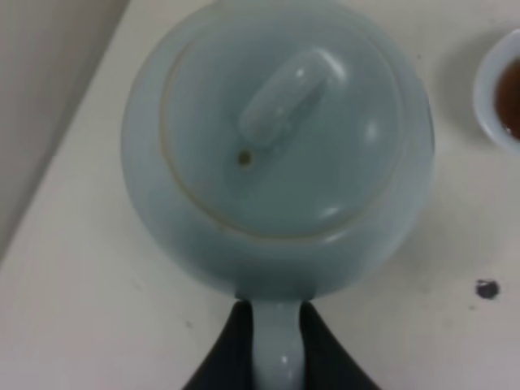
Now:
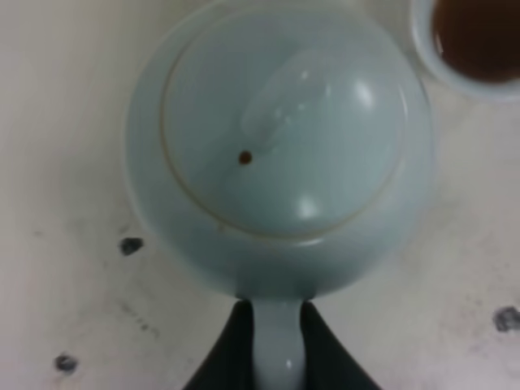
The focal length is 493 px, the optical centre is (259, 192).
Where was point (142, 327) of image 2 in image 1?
out of view
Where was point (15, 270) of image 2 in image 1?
[179, 360]
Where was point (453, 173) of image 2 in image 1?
out of view
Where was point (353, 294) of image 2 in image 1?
[479, 351]
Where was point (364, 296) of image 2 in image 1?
[489, 351]
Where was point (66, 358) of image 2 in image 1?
out of view
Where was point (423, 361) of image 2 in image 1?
out of view
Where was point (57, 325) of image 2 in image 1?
out of view
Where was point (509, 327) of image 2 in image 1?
out of view
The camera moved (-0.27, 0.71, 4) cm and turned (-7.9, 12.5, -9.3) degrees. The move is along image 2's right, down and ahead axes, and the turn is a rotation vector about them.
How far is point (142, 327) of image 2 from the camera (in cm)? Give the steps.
In image 1: out of view, so can't triangulate
Depth ≈ 23.1 cm
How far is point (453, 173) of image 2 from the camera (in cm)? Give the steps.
In image 1: out of view, so can't triangulate
Depth ≈ 20.5 cm
